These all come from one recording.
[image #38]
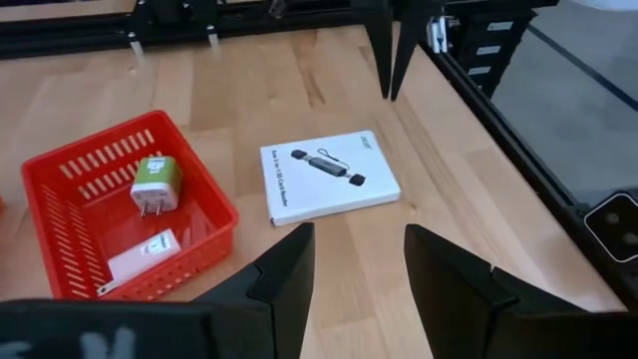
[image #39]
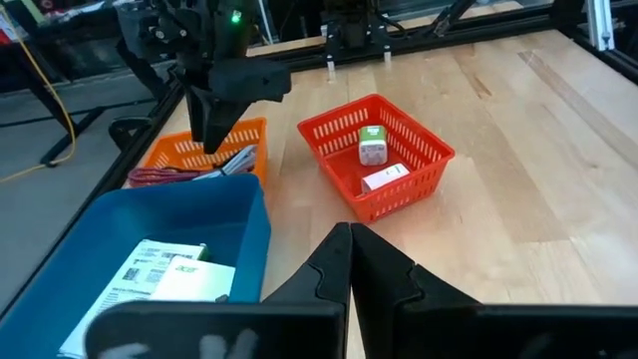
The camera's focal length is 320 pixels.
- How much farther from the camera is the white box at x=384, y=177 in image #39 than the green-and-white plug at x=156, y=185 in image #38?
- 2.1 inches
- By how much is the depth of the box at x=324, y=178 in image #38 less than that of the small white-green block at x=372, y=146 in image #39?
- 3.2 inches
